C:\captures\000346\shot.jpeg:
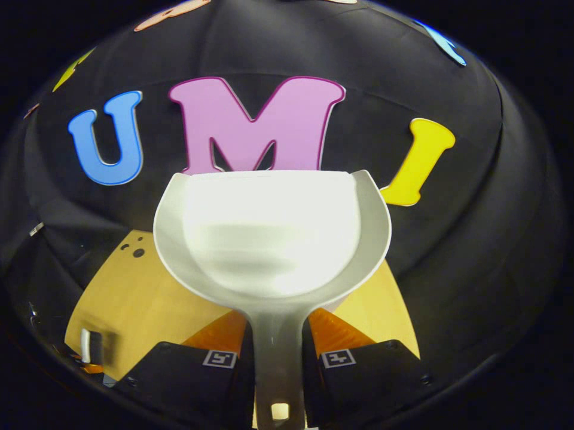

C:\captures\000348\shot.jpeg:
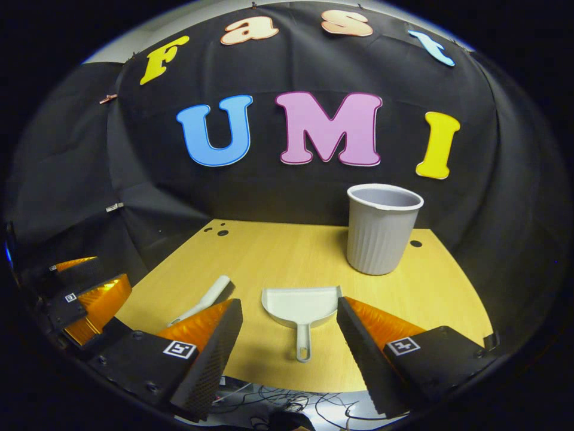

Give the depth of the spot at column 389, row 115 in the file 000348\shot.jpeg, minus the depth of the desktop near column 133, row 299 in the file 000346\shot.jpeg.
11.9 centimetres

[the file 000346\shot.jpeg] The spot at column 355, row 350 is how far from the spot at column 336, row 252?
9.8 centimetres

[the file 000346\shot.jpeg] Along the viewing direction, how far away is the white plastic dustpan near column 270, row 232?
16.2 centimetres

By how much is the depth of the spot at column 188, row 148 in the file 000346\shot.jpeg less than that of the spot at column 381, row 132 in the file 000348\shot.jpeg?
14.3 centimetres

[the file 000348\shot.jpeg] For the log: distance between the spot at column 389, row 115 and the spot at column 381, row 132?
6.0 centimetres

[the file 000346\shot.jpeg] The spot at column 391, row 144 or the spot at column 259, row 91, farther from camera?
the spot at column 391, row 144

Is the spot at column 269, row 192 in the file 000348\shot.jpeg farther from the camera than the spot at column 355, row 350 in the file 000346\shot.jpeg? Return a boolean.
true

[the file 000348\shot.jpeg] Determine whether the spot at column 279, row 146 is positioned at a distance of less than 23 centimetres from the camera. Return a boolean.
false

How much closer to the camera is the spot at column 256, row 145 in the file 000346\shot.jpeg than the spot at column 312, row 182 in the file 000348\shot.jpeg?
25.9 centimetres

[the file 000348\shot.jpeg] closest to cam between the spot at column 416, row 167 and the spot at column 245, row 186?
the spot at column 416, row 167

